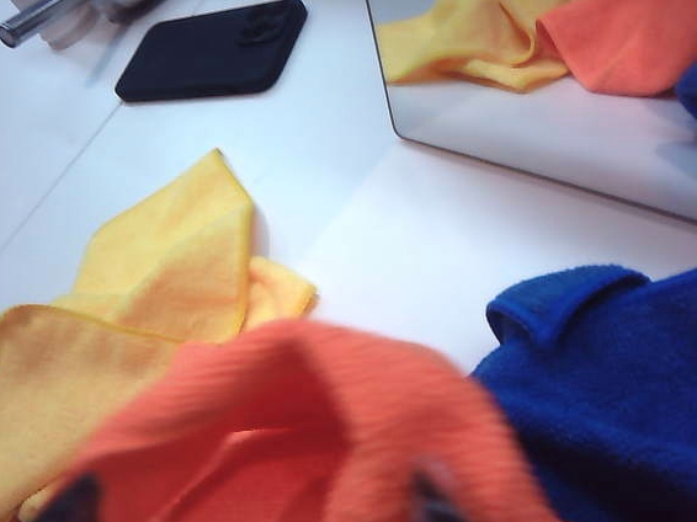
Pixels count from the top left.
In this shot, which object is farther from the gripper's fingertips, the blue cloth at (591, 372) or the black phone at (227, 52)? -> the black phone
In terms of the image's left and right, which way does the yellow cloth at (170, 276) go to reach the blue cloth at (591, 372)? -> right
In the image, to move the blue cloth at (591, 372) to the yellow cloth at (170, 276), is the direction down or up? -> up
Taking the yellow cloth at (170, 276) as the reference, is the black phone farther or closer from the camera's point of view? -> farther
